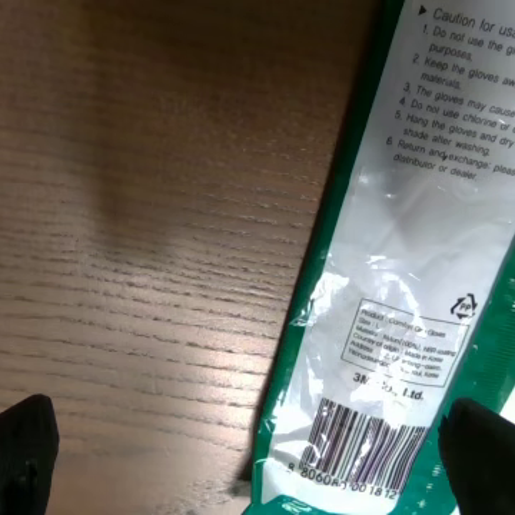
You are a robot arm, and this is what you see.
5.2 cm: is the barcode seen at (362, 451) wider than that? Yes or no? no
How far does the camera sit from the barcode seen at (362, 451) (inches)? 6.0 in
